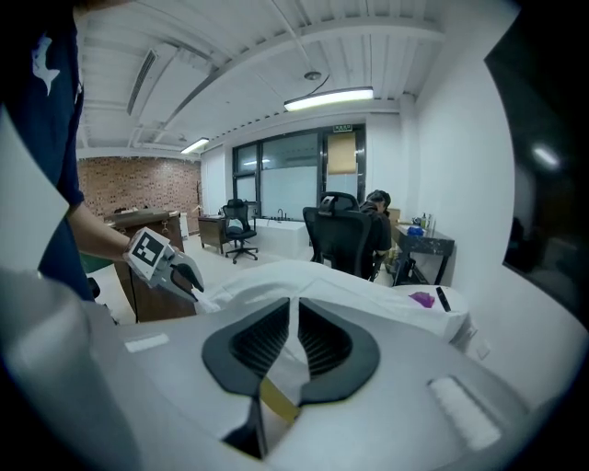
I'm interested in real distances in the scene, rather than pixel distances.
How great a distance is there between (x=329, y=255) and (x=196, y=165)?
5.09 m

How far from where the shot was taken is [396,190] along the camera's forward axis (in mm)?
1983

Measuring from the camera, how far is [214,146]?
11.214 ft

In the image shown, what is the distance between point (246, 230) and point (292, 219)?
1.15 meters

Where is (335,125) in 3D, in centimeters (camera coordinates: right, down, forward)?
(75.9, -200.0, 221.3)

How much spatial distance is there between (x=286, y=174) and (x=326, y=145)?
3.606 ft

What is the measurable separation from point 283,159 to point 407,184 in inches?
102.67

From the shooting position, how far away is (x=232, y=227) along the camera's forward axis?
2347 mm

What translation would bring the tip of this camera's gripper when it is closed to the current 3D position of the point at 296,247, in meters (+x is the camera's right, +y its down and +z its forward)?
(0.033, 0.260, 2.452)

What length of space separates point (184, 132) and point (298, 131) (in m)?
2.84

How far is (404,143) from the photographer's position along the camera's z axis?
1.65 metres

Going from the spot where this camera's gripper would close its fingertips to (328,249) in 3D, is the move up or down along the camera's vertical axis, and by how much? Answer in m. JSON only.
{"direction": "down", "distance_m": 0.089}

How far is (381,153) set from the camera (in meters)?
1.96

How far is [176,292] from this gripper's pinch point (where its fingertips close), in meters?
0.30

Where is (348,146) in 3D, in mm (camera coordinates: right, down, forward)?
(1069, -1705, 2462)

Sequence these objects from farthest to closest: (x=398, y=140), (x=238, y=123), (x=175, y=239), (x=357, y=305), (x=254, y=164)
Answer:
(x=254, y=164), (x=238, y=123), (x=398, y=140), (x=175, y=239), (x=357, y=305)

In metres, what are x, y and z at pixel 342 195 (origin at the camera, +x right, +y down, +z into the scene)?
(0.297, -0.223, 0.833)

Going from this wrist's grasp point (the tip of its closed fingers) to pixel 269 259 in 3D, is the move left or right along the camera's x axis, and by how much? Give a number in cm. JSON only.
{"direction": "left", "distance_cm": 47.6}

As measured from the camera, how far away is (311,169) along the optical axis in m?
2.88

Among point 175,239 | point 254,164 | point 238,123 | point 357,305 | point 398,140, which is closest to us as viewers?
point 357,305

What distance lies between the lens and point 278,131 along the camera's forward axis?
280.9cm

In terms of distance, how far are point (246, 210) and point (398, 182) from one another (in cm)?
287.9

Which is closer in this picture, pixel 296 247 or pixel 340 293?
pixel 340 293

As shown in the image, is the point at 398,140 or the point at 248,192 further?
the point at 248,192

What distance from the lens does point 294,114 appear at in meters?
2.34

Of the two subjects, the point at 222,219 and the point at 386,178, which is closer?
the point at 386,178

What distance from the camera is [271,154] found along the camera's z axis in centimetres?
322.4
